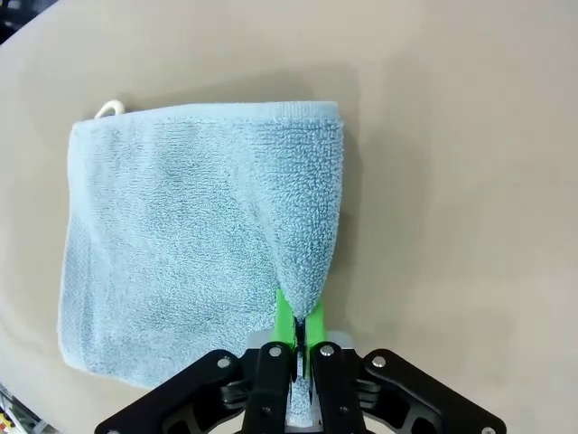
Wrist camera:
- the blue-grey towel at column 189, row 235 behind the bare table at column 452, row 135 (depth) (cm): 2.5
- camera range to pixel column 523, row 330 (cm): 14.6
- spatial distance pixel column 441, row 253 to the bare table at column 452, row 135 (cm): 5.6
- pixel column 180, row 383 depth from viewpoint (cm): 8.8
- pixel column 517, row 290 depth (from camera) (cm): 14.1
